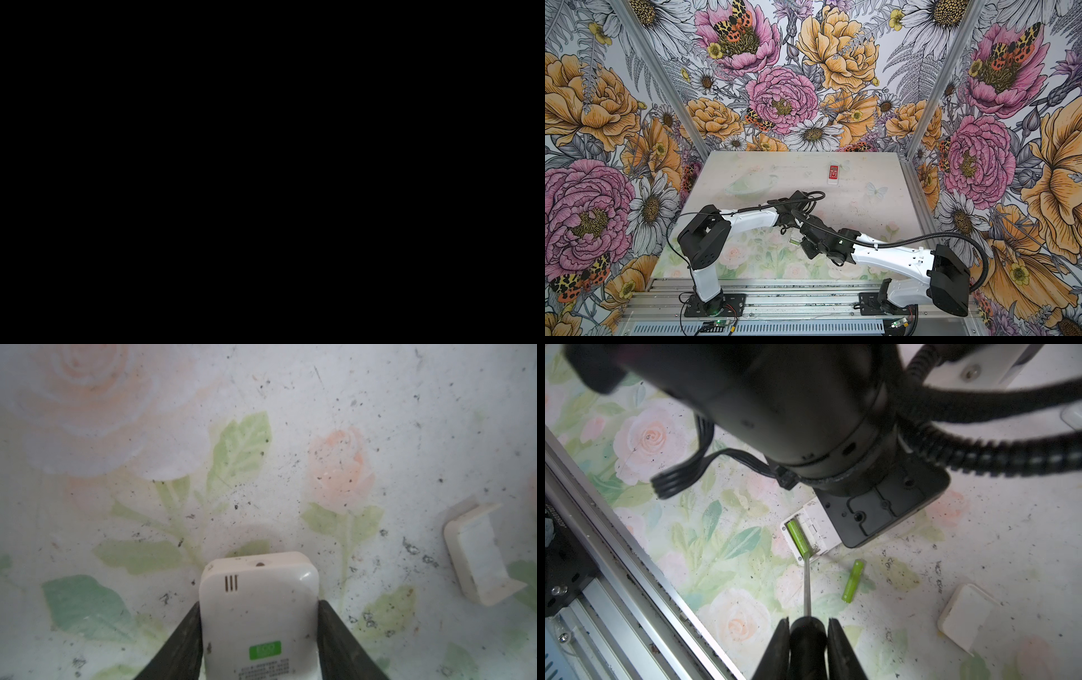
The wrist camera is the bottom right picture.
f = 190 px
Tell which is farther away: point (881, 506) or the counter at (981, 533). The counter at (981, 533)
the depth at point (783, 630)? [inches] 3.3 in
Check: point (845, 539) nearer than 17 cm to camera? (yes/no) Yes
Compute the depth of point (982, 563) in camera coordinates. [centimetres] 20.3 cm
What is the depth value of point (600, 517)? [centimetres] 24.9 cm
